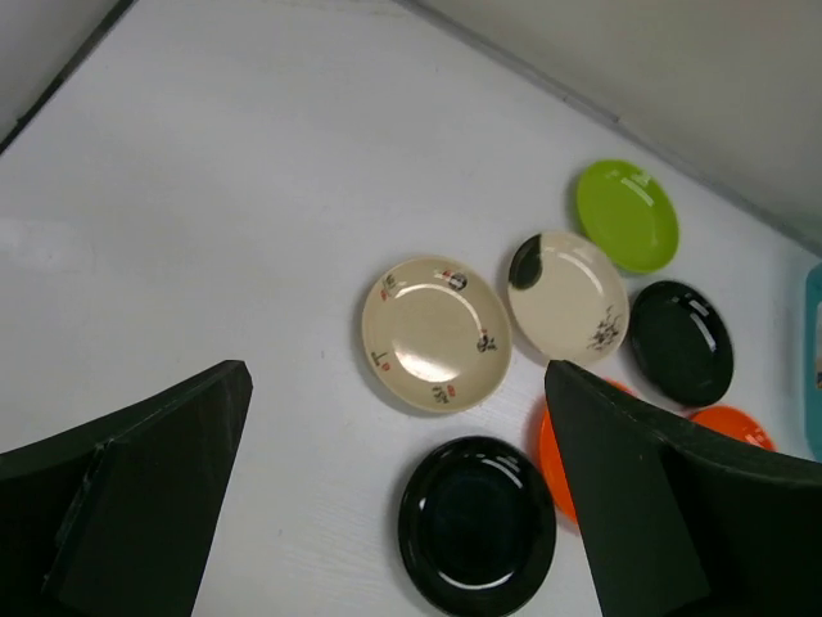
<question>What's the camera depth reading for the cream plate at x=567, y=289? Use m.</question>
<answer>0.551 metres</answer>
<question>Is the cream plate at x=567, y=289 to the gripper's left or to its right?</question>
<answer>right</answer>
